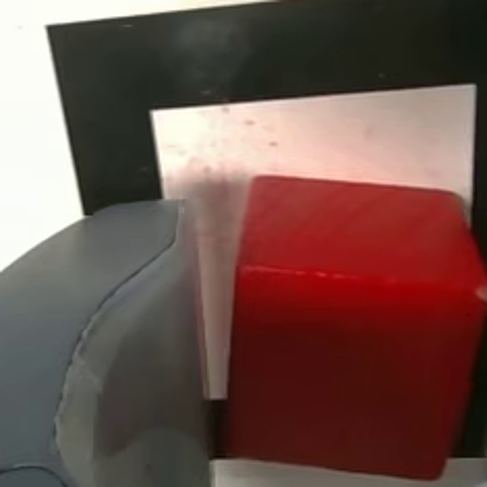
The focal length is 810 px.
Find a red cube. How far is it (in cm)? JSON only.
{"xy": [361, 280], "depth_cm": 12.5}
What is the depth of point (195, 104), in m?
0.16
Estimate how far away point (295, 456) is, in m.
0.15
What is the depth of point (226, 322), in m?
0.18
